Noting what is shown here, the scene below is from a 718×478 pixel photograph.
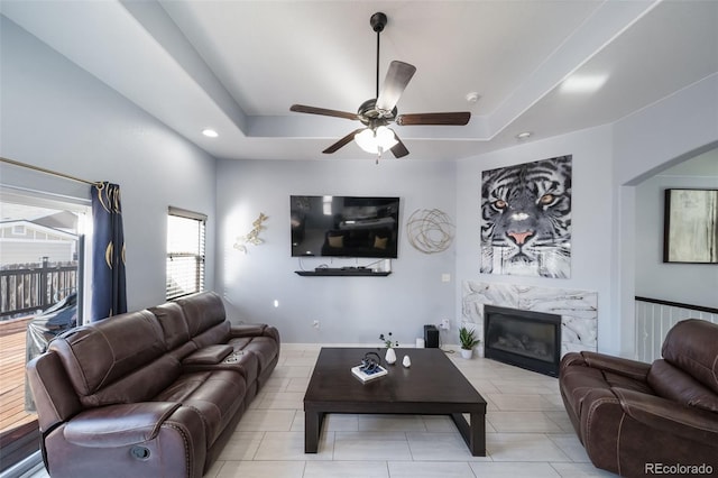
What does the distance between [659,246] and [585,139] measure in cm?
236

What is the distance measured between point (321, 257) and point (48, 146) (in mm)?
2850

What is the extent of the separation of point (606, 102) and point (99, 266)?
15.3ft

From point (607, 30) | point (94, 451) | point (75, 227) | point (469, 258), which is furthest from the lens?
point (469, 258)

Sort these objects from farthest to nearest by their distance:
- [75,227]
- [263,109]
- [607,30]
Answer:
[263,109]
[75,227]
[607,30]

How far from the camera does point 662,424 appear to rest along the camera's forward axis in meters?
1.55

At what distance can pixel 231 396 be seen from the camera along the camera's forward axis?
1.97 meters

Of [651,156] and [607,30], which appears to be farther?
[651,156]

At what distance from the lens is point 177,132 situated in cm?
314

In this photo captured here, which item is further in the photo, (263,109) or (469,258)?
(469,258)

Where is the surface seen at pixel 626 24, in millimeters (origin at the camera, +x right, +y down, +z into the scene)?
(1659, -1332, 1604)

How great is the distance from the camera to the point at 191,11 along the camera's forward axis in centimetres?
178

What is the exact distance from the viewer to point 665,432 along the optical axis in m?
1.57

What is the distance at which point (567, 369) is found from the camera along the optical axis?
7.61ft

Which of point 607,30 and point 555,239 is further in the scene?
point 555,239

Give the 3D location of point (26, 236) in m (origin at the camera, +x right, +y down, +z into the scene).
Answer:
(-2.35, -0.02, 1.82)

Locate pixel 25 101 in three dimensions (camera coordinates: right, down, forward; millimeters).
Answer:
(-2163, -891, 1677)

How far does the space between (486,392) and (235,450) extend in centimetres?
252

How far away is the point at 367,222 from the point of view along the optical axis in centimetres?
391

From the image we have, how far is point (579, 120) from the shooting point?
9.14 ft

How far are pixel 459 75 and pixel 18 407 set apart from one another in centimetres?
445

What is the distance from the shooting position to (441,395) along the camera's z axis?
78.6 inches

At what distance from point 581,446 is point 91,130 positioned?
15.6 feet
